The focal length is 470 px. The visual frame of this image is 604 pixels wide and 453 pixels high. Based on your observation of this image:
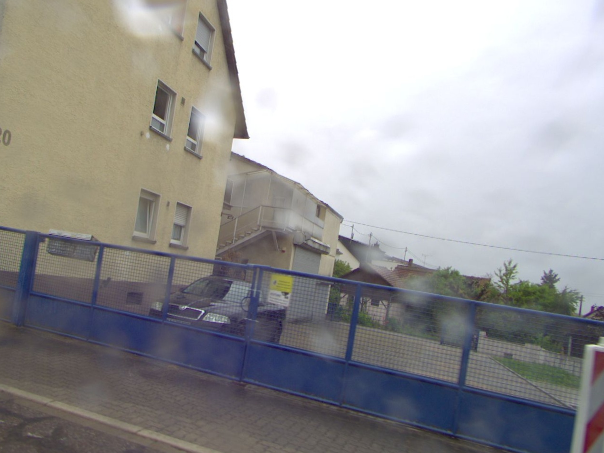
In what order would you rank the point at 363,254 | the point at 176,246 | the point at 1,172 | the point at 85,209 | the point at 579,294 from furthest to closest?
the point at 363,254, the point at 579,294, the point at 176,246, the point at 85,209, the point at 1,172

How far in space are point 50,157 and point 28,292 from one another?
317cm

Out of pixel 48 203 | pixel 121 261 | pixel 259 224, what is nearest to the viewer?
pixel 48 203

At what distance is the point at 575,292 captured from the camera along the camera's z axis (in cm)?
4816

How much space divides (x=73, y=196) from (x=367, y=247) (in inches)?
2319

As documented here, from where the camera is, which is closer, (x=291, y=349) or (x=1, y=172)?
(x=1, y=172)

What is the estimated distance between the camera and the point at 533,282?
43.7 m

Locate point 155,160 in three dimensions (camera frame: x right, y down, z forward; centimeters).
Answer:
(-405, -177, 1275)

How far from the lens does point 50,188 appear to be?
9.18m

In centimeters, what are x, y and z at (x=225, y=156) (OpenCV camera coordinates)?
(-278, -243, 1705)

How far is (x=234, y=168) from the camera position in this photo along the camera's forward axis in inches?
944

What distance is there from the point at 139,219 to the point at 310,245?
477 inches

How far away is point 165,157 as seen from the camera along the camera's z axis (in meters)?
13.2

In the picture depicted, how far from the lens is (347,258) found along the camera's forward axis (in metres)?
66.8

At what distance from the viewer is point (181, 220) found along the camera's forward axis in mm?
14752

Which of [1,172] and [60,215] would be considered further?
[60,215]

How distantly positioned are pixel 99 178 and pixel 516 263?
41332 mm

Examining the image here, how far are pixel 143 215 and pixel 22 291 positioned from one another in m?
6.12

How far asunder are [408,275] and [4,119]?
5362cm

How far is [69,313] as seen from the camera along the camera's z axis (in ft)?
22.7

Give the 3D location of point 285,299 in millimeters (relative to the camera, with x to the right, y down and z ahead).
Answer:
(-227, 909, 6072)

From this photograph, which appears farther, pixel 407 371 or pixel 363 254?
pixel 363 254

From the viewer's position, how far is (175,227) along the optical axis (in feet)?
48.0
